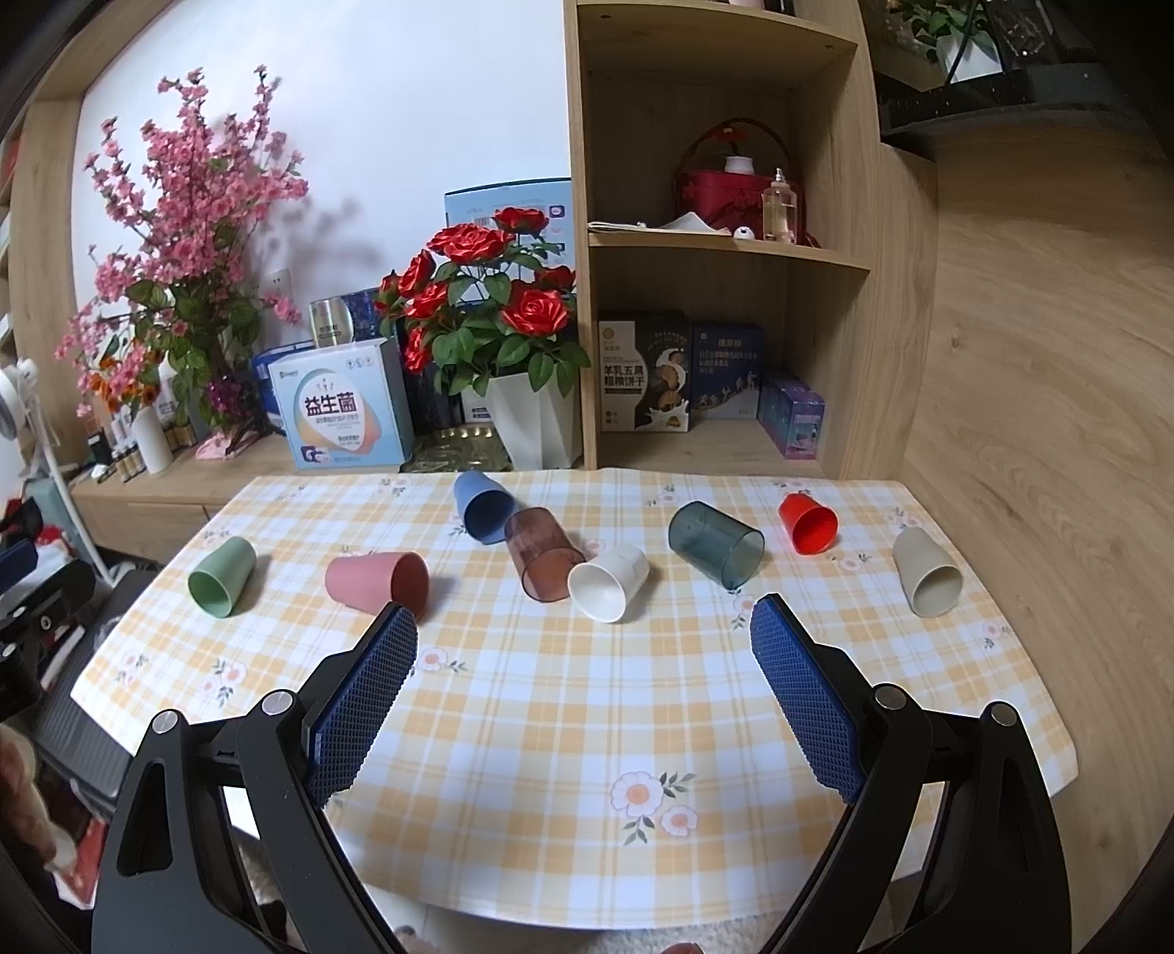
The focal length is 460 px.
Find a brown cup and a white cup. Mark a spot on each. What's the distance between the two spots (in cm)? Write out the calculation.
Brown cup: at (544, 558), depth ≈ 43.5 cm
White cup: at (601, 584), depth ≈ 44.1 cm
Offset in the image plane ≈ 6.2 cm
Depth offset = 44.1 - 43.5 = 0.6 cm
Straight-line distance = sqrt(offset in the image plane^2 + depth offset^2) = sqrt(6.2^2 + 0.6^2) = 6.2 cm
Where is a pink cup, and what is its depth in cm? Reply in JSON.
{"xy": [373, 581], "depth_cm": 40.7}
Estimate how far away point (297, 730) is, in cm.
6.4
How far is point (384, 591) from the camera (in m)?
0.400
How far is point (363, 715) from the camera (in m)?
0.079
